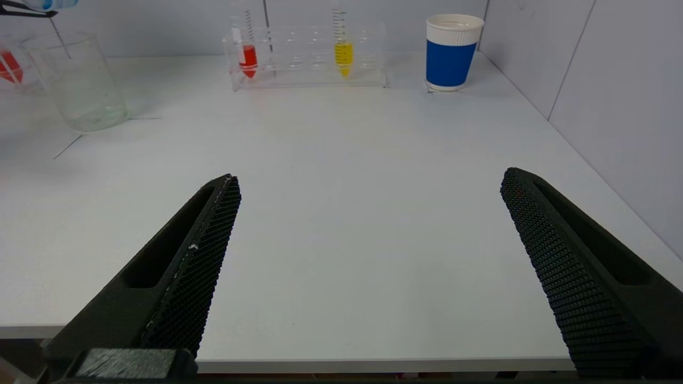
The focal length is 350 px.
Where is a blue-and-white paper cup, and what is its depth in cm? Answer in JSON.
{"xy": [454, 30], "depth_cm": 44.9}
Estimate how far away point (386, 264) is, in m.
0.268
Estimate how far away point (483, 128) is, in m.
0.428
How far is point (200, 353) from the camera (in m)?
0.215
